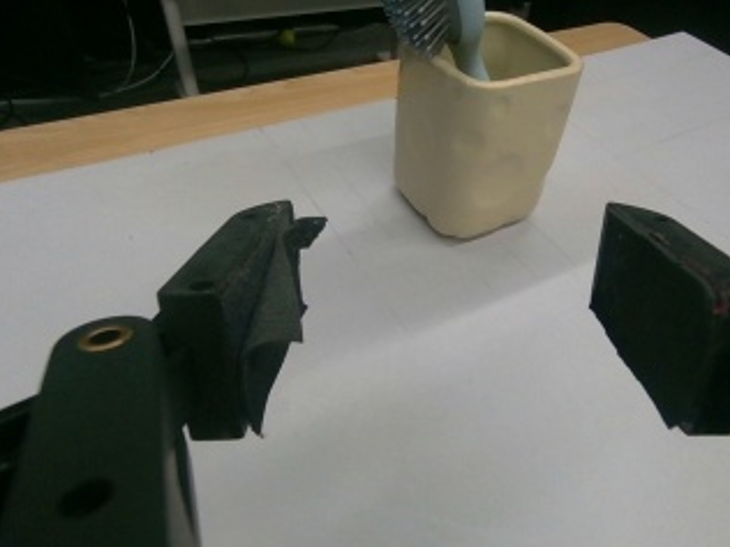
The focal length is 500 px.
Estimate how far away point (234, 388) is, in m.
0.079
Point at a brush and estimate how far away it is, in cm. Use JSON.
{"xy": [435, 19], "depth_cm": 23.7}
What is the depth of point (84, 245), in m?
0.288
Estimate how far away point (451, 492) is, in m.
0.215
